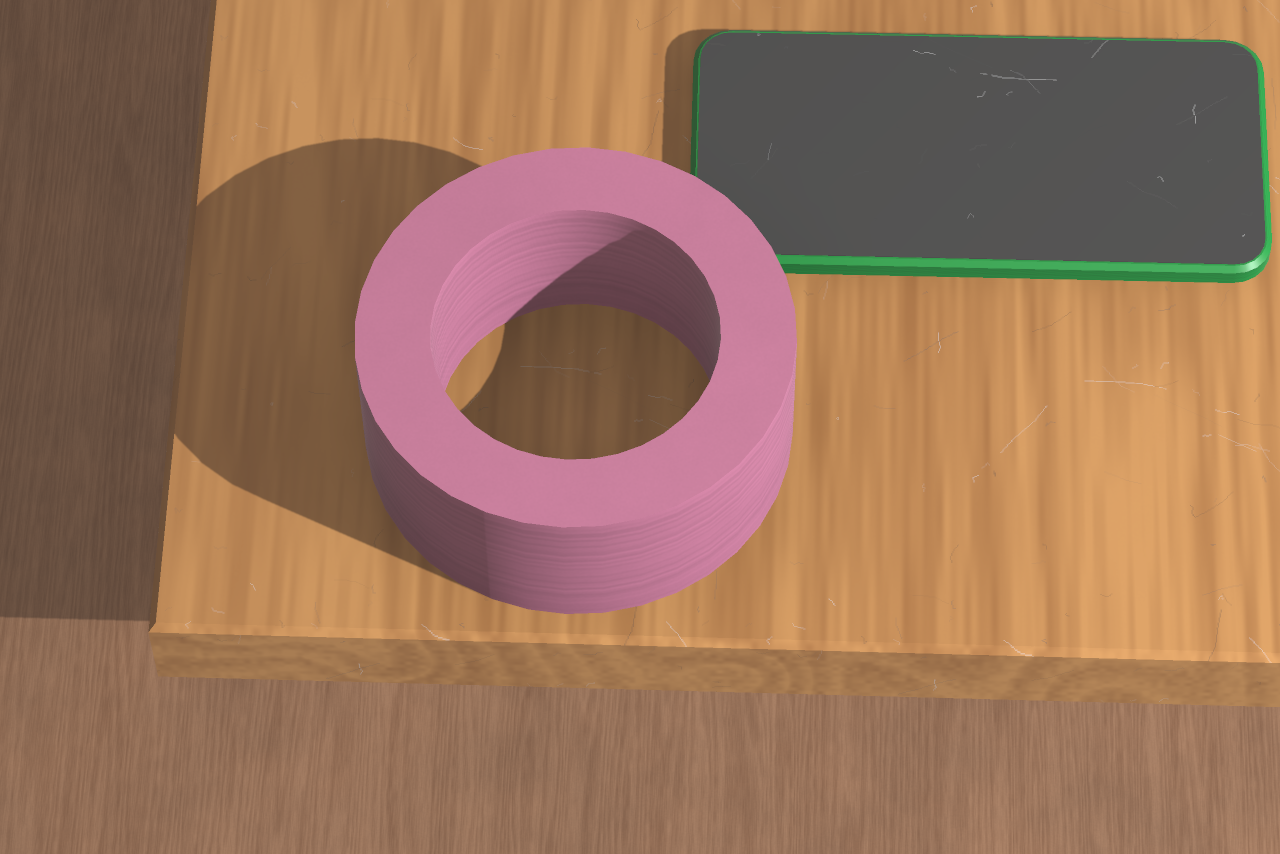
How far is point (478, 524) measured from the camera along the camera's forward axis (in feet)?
3.78

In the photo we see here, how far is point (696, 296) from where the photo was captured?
1.19 meters

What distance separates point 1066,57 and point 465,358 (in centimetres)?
19.2

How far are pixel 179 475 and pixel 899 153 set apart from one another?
219 millimetres

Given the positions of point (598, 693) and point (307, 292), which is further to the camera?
point (598, 693)

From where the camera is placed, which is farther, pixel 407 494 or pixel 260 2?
pixel 260 2

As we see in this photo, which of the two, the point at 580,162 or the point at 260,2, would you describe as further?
the point at 260,2

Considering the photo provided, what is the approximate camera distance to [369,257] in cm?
123.8

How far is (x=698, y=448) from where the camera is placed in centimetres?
115.2

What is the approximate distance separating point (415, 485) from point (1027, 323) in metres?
0.18

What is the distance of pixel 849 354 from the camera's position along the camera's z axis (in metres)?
1.22

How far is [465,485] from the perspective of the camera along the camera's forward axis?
1.15m

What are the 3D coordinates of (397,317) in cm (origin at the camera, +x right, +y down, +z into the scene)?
(-6.3, -2.9, 117.2)

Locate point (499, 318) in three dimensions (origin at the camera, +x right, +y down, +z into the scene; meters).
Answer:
(-0.038, -0.030, 1.223)

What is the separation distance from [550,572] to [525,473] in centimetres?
3.0

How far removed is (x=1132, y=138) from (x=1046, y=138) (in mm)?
24

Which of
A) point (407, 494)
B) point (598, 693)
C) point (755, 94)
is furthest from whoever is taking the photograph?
point (598, 693)

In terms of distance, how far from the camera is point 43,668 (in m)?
1.97

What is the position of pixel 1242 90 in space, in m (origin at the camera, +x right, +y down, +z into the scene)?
(0.169, -0.094, 1.254)

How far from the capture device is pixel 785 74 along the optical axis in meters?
1.26

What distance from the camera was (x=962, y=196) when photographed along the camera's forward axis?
123.7cm

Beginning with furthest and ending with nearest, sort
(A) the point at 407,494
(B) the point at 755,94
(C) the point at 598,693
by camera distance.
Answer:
(C) the point at 598,693 > (B) the point at 755,94 > (A) the point at 407,494

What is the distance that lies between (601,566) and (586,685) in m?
0.05
